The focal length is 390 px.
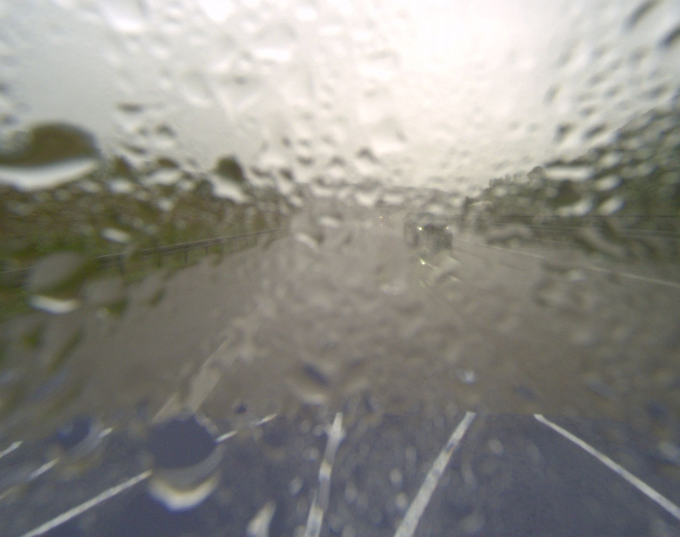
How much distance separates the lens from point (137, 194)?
26009 millimetres

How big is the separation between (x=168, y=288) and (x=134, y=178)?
30.6m

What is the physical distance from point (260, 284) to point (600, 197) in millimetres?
59889

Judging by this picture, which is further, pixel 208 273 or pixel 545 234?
pixel 545 234

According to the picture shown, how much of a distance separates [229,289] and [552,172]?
77.6 m

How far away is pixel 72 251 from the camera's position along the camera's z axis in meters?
13.7

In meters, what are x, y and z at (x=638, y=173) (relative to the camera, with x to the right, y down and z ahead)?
(37.35, -11.94, 47.21)

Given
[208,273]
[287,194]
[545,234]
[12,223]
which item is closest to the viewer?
[208,273]

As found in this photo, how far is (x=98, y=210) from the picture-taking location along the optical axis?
1886 centimetres

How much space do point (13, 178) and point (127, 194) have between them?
7.76m

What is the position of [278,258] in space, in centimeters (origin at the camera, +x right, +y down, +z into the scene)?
(-248, -47, 1554)

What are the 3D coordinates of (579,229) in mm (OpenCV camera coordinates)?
(10436, -1770, 16827)

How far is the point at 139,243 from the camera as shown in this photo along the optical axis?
17.9 meters

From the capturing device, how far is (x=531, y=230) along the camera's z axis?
21415 mm

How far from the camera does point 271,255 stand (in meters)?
16.8

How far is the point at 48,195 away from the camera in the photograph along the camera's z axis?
1768 cm

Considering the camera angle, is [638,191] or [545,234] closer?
[545,234]

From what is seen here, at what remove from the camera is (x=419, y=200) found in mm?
2673

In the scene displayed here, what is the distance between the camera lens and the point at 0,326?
263 inches

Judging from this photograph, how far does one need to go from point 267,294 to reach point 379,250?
9.62 m

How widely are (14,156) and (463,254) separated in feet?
86.4

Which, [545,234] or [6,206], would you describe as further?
[545,234]

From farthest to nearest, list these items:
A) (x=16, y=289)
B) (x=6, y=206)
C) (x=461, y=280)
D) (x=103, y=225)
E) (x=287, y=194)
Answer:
(x=287, y=194) → (x=103, y=225) → (x=6, y=206) → (x=461, y=280) → (x=16, y=289)
